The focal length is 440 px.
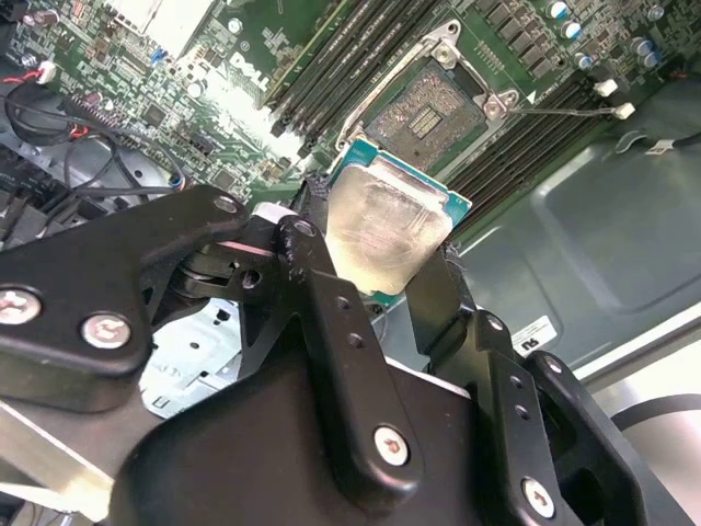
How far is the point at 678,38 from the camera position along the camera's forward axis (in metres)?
0.246

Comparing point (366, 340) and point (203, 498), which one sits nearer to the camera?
point (203, 498)

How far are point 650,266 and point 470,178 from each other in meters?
0.123

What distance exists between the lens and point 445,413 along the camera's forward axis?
84mm

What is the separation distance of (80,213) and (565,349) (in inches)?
10.87

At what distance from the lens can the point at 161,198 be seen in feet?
0.309

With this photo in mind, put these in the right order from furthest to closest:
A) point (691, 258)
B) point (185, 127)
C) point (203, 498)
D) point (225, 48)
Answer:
1. point (185, 127)
2. point (225, 48)
3. point (691, 258)
4. point (203, 498)

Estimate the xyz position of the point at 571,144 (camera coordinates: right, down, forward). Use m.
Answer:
(0.145, -0.076, 0.282)

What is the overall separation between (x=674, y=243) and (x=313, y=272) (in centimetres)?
19.7

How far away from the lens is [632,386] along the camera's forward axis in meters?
0.335

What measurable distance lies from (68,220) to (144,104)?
8.7 centimetres

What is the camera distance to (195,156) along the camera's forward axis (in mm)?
293

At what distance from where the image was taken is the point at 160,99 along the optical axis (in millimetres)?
271

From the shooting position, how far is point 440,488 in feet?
0.223

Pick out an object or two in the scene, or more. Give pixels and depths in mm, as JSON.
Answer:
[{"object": "motherboard", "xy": [165, 99], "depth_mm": 271}, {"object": "cpu", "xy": [389, 214], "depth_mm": 142}]

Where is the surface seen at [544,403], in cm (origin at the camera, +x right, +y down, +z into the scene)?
(4.8, 3.5, 10.6)

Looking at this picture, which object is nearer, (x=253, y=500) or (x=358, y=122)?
(x=253, y=500)

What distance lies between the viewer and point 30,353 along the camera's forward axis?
5.3 cm
